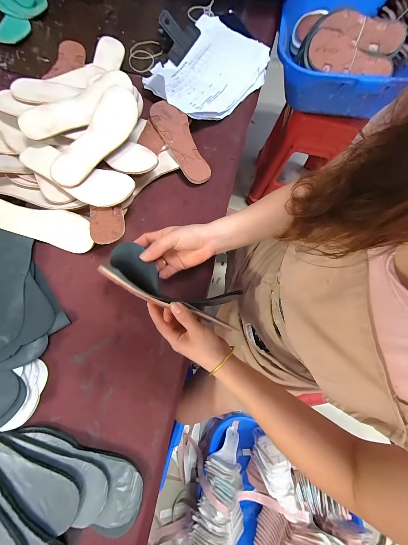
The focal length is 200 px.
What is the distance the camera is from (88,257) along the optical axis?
0.42 metres

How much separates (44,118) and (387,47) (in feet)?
3.06

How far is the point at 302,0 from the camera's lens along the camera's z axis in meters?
0.63

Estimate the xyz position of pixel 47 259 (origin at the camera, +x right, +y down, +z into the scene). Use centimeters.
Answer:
(-32.0, -2.7, 41.0)

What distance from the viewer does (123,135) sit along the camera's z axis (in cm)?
40.3

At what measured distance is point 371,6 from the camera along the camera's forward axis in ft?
2.43

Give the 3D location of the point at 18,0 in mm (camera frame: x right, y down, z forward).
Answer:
(-505, -742, 548)

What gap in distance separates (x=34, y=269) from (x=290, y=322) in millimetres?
470

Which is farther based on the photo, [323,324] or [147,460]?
[147,460]

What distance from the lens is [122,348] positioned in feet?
1.25

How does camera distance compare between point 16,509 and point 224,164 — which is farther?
point 224,164

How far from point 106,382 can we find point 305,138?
1.00 meters

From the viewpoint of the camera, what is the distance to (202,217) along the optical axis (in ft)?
1.54

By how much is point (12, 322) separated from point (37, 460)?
0.724 ft

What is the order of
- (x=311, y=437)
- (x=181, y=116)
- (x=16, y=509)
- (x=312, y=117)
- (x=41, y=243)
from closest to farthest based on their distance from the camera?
(x=311, y=437) < (x=16, y=509) < (x=41, y=243) < (x=181, y=116) < (x=312, y=117)

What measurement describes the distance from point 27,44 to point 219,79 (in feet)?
1.72

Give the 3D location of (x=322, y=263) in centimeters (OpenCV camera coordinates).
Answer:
(12.8, -1.0, 21.7)

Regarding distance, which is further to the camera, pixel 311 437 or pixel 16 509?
pixel 16 509

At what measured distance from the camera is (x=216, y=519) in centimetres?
67.6

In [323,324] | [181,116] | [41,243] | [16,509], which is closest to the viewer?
[323,324]

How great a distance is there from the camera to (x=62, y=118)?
1.270ft

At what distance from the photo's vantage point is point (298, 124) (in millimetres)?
752

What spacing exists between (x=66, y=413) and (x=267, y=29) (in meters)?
1.16
